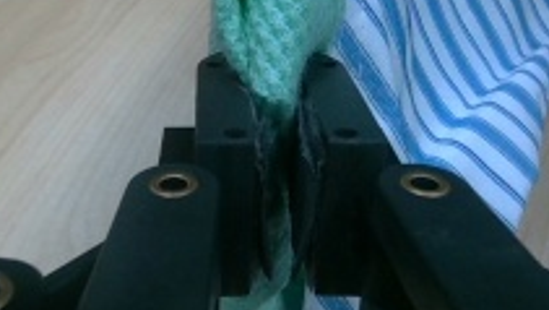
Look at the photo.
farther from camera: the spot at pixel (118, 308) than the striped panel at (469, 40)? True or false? false
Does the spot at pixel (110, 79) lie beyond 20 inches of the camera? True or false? false
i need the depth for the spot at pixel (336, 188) 8.2 centimeters
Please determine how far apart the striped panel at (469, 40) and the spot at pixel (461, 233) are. 10.0 centimeters
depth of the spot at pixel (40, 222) 23.0 centimeters
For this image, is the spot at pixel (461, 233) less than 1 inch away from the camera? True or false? false
